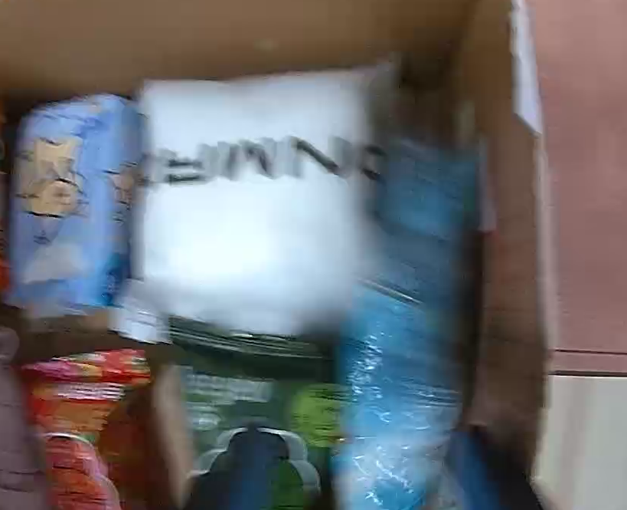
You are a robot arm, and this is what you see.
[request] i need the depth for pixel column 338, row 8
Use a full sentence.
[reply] In this image, the depth of pixel column 338, row 8 is roughly 15 centimetres.
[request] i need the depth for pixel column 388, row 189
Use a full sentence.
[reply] In this image, the depth of pixel column 388, row 189 is roughly 14 centimetres.
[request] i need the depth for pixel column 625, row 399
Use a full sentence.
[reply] In this image, the depth of pixel column 625, row 399 is roughly 19 centimetres.
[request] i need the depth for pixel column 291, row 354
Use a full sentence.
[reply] In this image, the depth of pixel column 291, row 354 is roughly 16 centimetres.
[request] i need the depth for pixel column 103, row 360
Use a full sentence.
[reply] In this image, the depth of pixel column 103, row 360 is roughly 19 centimetres.
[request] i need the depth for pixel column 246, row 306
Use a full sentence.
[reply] In this image, the depth of pixel column 246, row 306 is roughly 16 centimetres.
